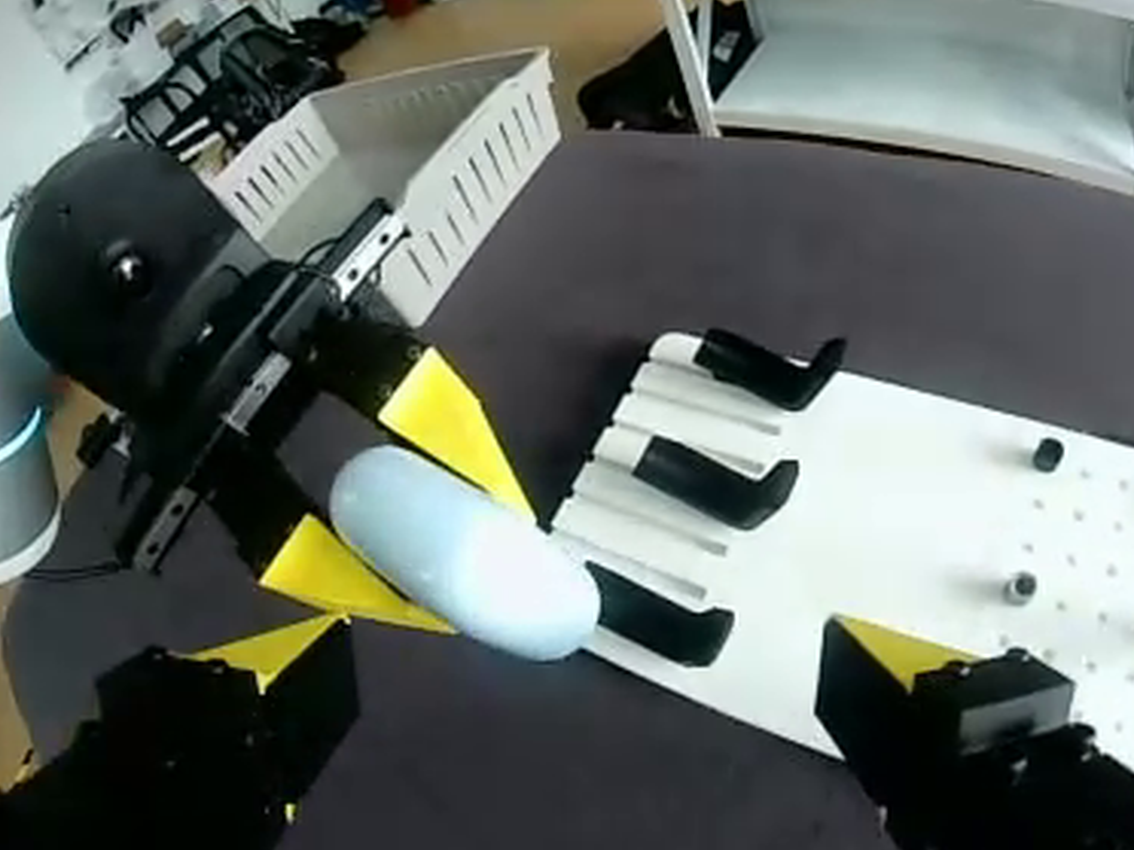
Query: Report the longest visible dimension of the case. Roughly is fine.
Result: 56 mm.
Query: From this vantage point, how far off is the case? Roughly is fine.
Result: 103 mm.
